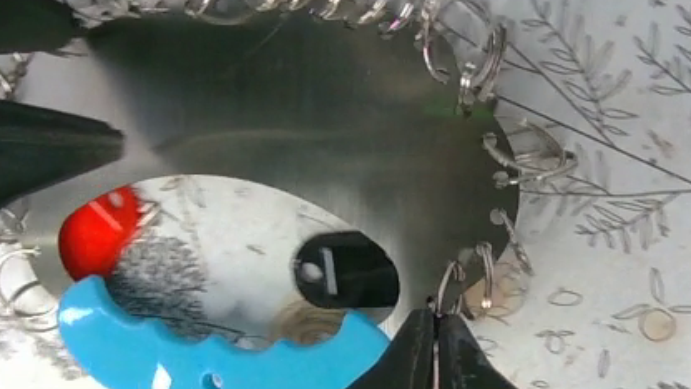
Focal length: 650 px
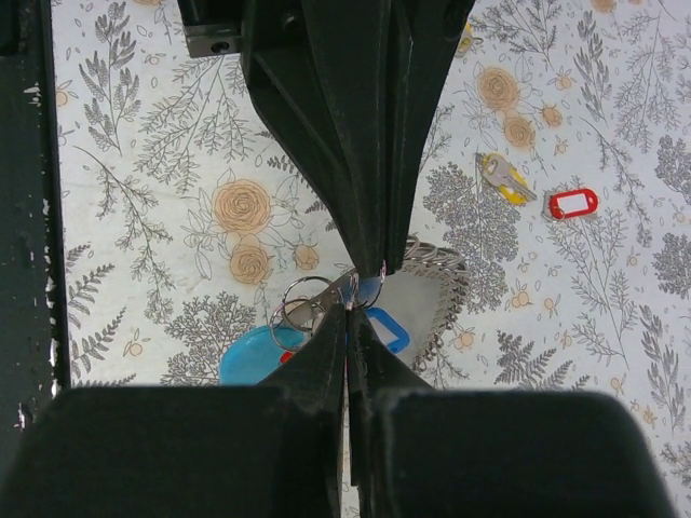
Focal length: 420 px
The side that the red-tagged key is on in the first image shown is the left.
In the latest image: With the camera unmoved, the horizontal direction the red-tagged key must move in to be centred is left.
